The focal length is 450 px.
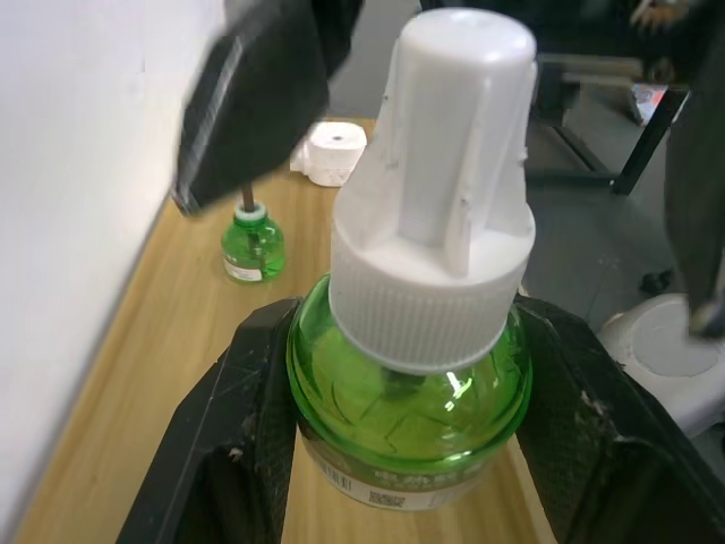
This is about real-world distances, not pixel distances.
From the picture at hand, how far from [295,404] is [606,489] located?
4.6 cm

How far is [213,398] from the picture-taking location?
0.208 ft

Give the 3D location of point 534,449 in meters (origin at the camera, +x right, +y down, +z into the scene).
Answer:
(0.029, 0.031, 0.075)

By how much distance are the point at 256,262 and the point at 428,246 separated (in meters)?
0.272

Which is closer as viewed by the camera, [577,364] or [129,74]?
[577,364]

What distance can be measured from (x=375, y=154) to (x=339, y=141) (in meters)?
0.369

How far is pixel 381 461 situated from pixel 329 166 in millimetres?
370

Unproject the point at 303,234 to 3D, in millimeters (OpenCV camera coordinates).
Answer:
(-49, -29, 380)

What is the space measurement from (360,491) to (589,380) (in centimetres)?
4.0

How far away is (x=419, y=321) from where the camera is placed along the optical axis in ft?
0.191

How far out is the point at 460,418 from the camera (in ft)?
0.222

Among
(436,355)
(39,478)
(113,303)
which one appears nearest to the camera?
(436,355)

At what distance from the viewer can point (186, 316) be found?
0.307 meters

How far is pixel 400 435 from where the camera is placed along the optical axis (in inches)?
2.60

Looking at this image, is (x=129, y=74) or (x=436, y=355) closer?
(x=436, y=355)

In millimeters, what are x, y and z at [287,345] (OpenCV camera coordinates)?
(-12, 13, 73)

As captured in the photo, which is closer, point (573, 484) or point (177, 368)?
point (573, 484)

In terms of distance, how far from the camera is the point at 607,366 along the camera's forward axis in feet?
0.220

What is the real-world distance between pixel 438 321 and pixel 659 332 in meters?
0.308

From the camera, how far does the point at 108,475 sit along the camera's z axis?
0.226 meters

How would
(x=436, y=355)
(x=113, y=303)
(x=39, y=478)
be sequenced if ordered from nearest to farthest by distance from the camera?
(x=436, y=355) → (x=39, y=478) → (x=113, y=303)

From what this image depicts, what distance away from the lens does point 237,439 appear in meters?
0.057

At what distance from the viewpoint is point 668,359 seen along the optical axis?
289 mm
